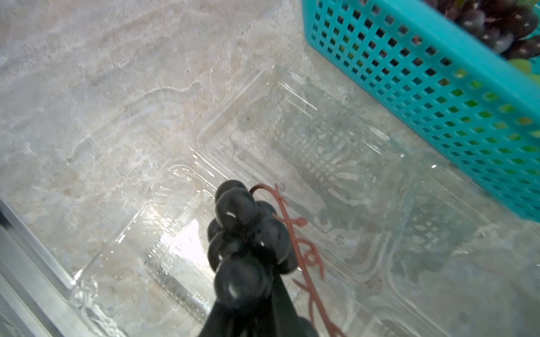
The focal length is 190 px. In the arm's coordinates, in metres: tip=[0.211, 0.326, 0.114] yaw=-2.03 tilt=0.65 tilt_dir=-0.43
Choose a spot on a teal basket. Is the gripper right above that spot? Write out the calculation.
Teal basket: at (454, 91)
Going straight down, the gripper lands at: (262, 276)
Gap right in the image ≈ 0.144 m
Gap up in the image ≈ 0.113 m
Image right, in the arm's axes = (cos(yaw), sin(yaw)) = (cos(-2.03), sin(-2.03)) = (-0.443, -0.896)
Image up, in the arm's axes = (-sin(yaw), cos(yaw)) = (0.896, -0.443)
Move = gap right * image right + gap up * image up = 0.144 * (-0.443, -0.896) + 0.113 * (0.896, -0.443) = (0.037, -0.179) m
Goal = tip + move = (0.211, 0.326) + (0.037, -0.179) = (0.248, 0.147) m
Length of the move = sqrt(0.037^2 + (-0.179)^2) = 0.183 m
Lined up (within 0.02 m)? 0.183 >= 0.02, so no
